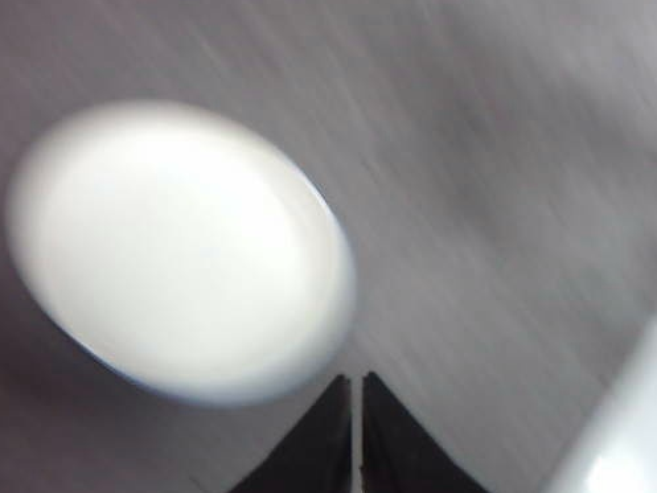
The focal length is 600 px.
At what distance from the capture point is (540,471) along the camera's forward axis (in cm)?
41.8

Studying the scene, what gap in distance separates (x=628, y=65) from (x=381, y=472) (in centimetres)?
78.9

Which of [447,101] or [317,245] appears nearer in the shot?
[317,245]

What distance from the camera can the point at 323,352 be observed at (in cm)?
41.9

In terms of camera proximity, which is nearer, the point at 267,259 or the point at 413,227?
the point at 267,259

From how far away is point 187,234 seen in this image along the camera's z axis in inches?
16.36

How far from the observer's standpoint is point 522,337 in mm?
475

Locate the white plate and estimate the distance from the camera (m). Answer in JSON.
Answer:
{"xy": [176, 247], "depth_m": 0.409}

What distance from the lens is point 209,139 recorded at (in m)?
0.470

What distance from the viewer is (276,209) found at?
45.8cm

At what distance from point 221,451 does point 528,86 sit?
0.504 m

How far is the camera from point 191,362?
0.378 m

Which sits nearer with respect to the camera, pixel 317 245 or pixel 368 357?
pixel 368 357

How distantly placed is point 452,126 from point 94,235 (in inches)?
13.74

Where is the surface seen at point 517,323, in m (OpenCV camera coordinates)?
(0.153, 0.062, 0.481)

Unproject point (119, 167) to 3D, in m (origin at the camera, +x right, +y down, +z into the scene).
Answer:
(-0.145, -0.055, 0.427)

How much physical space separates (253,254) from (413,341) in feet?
0.442

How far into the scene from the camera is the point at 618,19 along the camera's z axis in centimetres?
78.9
